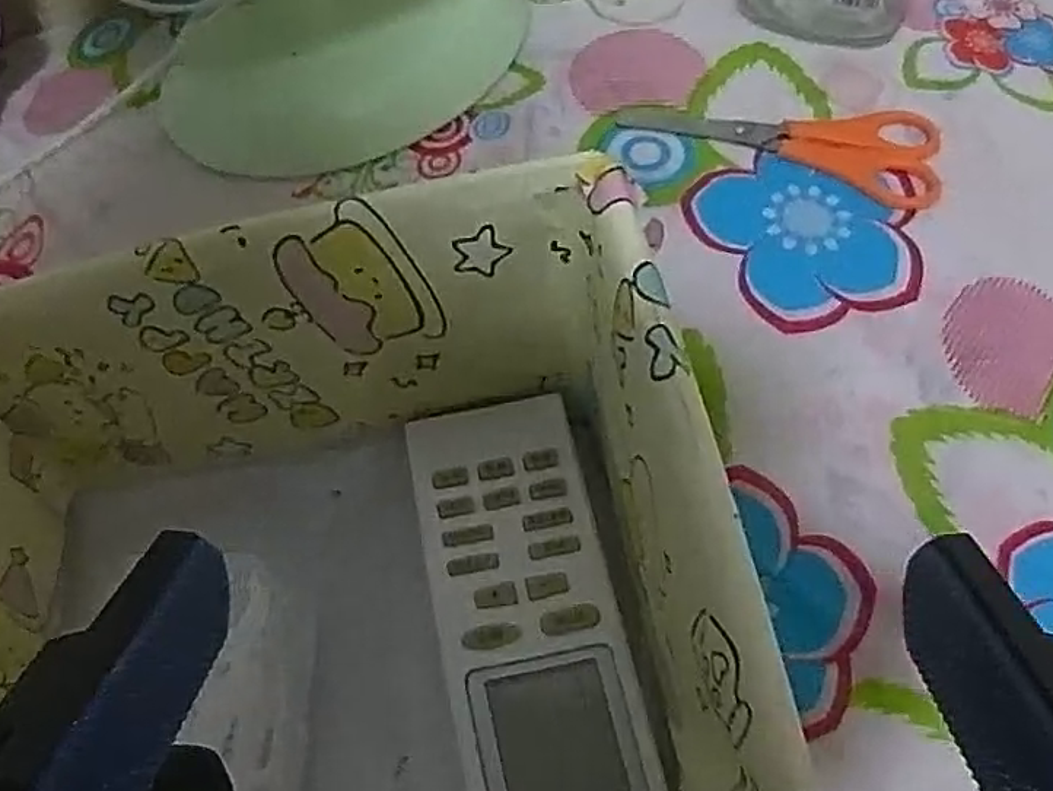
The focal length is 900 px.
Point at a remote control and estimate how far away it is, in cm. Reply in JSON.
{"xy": [557, 749], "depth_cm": 18.3}
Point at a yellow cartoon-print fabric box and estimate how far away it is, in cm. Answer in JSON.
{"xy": [420, 301], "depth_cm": 21.3}
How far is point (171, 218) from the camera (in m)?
0.343
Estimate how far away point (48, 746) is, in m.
0.067
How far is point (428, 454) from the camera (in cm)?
23.3
